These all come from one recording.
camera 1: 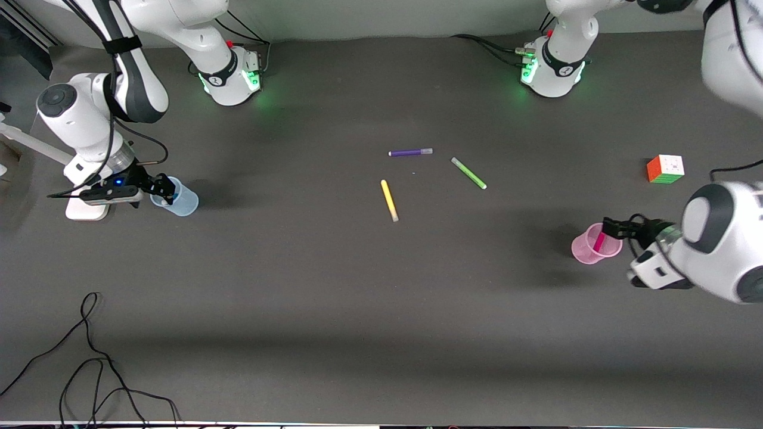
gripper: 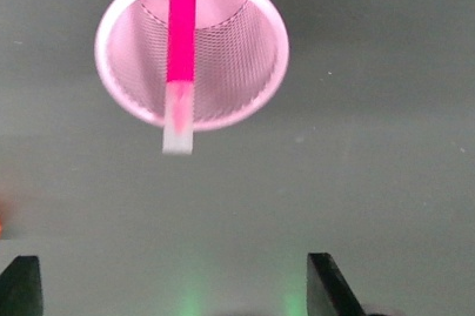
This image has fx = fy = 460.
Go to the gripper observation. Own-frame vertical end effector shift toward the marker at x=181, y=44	up
